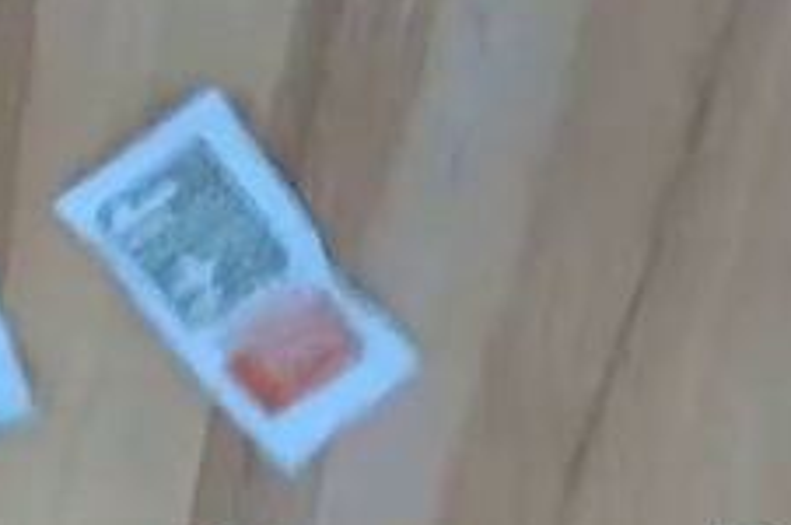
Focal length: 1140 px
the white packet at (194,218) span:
6.0 cm
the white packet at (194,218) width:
3.1 cm
